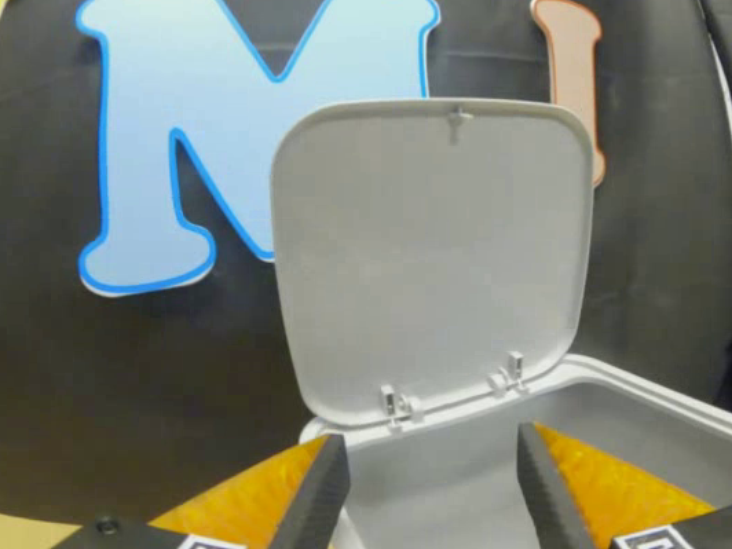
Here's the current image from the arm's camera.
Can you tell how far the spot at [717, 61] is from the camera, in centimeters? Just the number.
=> 59.0
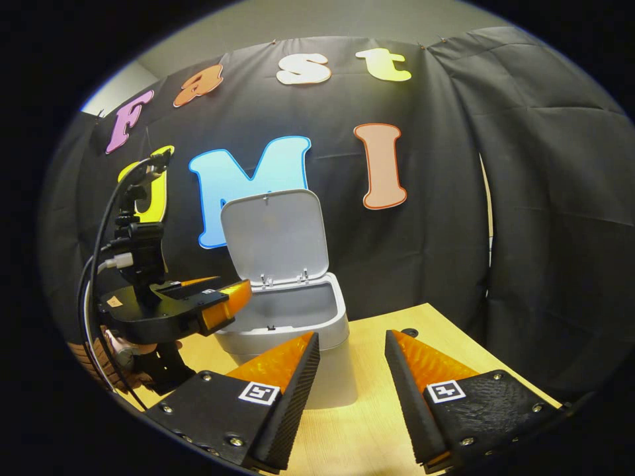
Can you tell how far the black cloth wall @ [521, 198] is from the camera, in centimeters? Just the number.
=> 39.5
